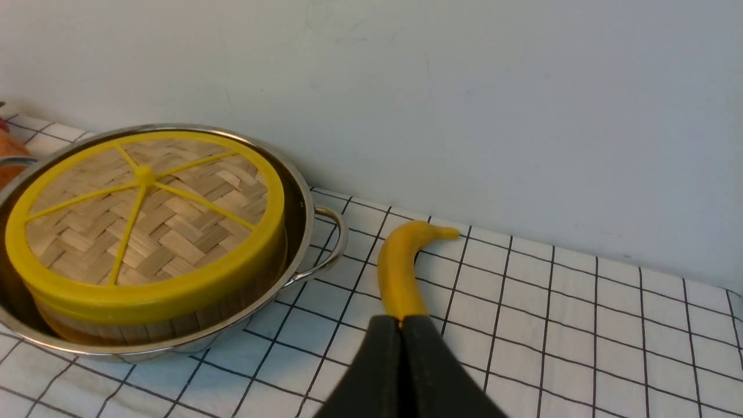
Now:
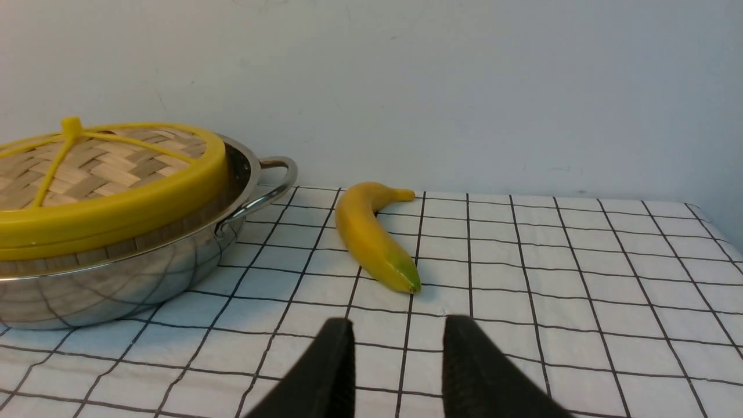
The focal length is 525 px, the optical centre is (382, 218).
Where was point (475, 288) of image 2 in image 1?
[492, 372]
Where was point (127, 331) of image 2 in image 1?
[184, 369]
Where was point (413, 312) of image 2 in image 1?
hidden
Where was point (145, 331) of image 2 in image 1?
[198, 371]
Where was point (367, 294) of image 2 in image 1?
hidden
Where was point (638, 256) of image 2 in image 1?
[656, 358]
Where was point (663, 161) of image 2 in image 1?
[718, 250]
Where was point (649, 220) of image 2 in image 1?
[682, 310]
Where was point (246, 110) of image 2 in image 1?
[309, 124]
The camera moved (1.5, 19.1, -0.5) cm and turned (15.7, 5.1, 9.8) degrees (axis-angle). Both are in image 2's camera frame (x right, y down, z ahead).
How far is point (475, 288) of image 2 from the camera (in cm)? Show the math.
Match in image 1: (492, 372)
Lens distortion: small
With the camera's turn undone = (492, 372) rotated by (-15.7, -5.1, -9.8) degrees = (495, 521)
Parallax in y = 521 − 288 = 233 px
Pixels from centre = 521 − 218 = 303 px
Depth = (focal length × move down − pixels from centre × move ahead) / parallax = (525 × 19.1 − 303 × (-0.5)) / 233 = (10027.5 − (-151.5)) / 233 = 10179 / 233 = 43.7 cm
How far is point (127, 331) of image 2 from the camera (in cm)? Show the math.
Match in image 1: (184, 369)
Lens distortion: small
With the camera's turn undone = (184, 369) rotated by (-15.7, -5.1, -9.8) degrees = (143, 597)
Parallax in y = 597 − 331 = 266 px
Pixels from centre = 597 − 218 = 379 px
Depth = (focal length × move down − pixels from centre × move ahead) / parallax = (525 × 19.1 − 379 × (-0.5)) / 266 = (10027.5 − (-189.5)) / 266 = 10217 / 266 = 38.4 cm
